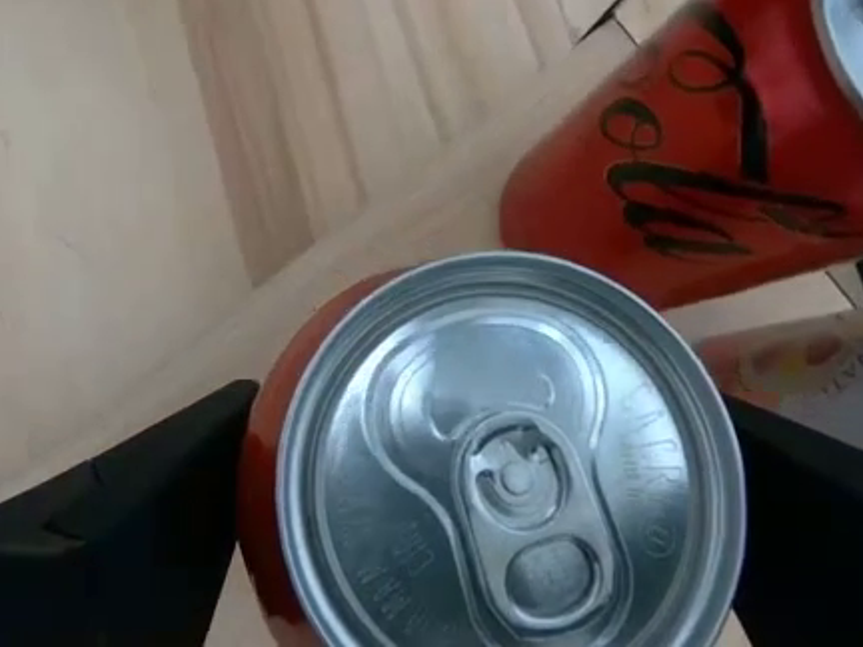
Prompt: Suppose someone at the camera is told the red can at pixel (818, 118) is leftward of the silver lid at pixel (512, 480). Were they told the truth? Return JSON.
Response: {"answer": "no"}

Prompt: Is a leftward move in the image the correct choice for getting from the red can at pixel (818, 118) to the silver lid at pixel (512, 480)? Return JSON.
Response: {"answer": "yes"}

